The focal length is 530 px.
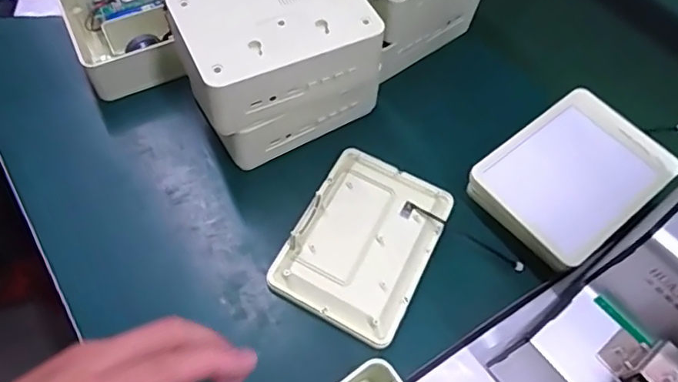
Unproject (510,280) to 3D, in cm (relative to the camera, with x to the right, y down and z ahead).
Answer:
(13.0, 6.7, 41.4)

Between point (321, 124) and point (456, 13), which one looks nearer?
point (321, 124)

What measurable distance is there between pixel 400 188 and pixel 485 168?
2.63 inches

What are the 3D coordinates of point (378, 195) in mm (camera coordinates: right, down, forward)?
(31, 2, 423)

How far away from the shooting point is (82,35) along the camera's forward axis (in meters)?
0.470

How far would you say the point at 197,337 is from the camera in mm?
300

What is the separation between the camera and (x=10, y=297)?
862mm

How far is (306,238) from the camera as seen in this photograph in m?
0.398

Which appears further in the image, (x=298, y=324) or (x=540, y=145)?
(x=540, y=145)

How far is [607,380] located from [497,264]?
12.6 centimetres

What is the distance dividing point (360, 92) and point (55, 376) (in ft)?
0.940

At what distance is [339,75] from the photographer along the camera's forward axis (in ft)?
1.278

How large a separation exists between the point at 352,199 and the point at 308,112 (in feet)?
0.255

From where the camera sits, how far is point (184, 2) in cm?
37.6

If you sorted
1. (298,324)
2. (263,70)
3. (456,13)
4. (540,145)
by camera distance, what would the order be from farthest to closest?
(456,13) → (540,145) → (298,324) → (263,70)

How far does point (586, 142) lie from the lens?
0.426 metres

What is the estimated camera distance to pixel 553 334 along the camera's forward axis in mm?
314

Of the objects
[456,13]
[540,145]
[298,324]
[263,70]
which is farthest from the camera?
[456,13]

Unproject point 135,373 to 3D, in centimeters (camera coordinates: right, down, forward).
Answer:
(-10.5, 9.3, 27.6)

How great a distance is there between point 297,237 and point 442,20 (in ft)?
0.809

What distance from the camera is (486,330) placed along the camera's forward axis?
15.39 inches

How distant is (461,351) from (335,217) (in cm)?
13.0

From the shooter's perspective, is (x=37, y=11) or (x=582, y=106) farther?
(x=37, y=11)
